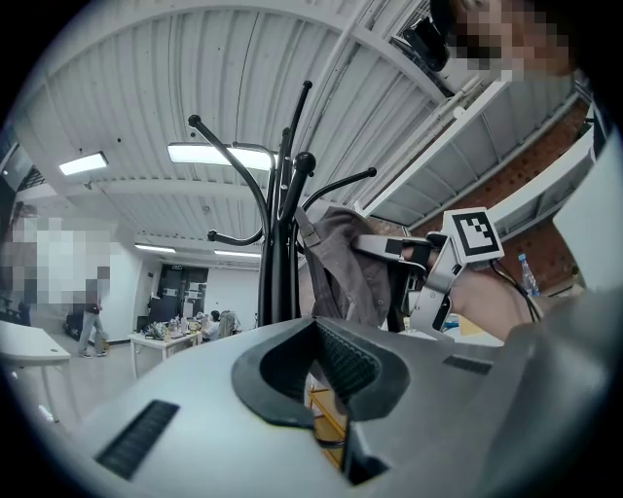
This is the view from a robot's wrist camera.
<question>The point at (185, 229) — depth?
1. 2.7m
2. 5.4m</question>
<answer>1</answer>
<question>The point at (366, 191) — depth?
1. 3.0m
2. 1.9m</question>
<answer>2</answer>
<question>The point at (341, 275) — depth? Roughly is fine.</question>
<answer>0.2m</answer>
